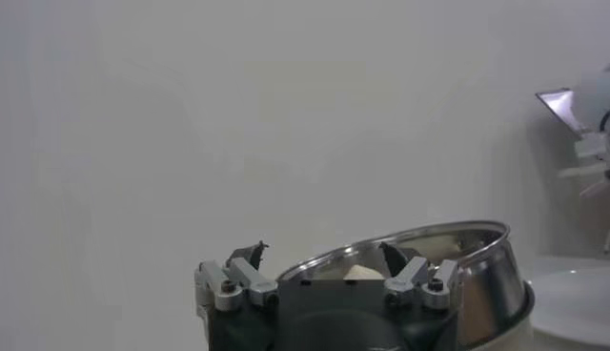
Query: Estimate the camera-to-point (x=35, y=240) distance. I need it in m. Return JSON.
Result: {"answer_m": 0.578}
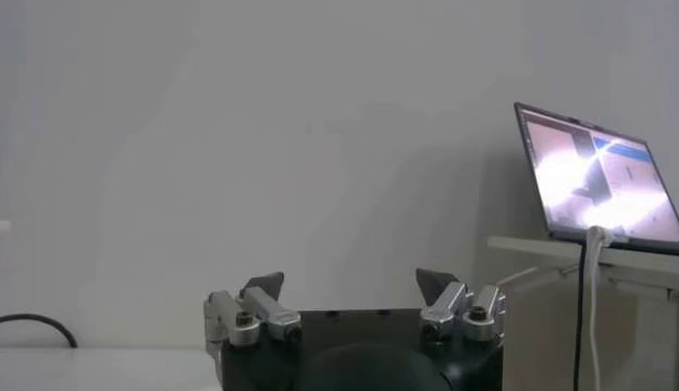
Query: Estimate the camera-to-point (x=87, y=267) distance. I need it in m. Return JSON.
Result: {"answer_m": 0.516}
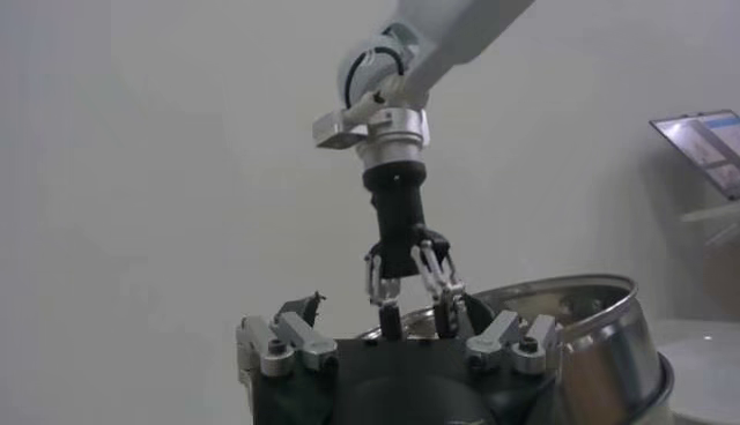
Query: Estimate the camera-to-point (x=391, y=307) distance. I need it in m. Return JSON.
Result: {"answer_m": 0.401}
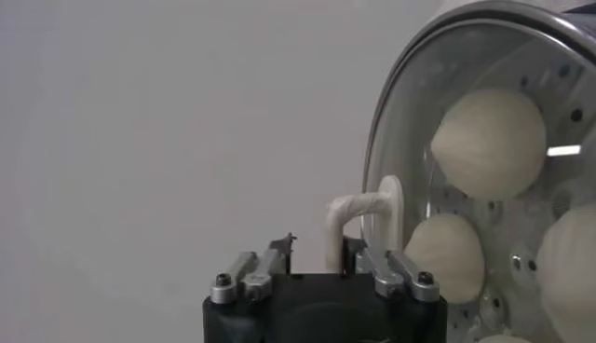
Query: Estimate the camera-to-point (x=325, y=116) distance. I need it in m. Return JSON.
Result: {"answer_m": 0.547}
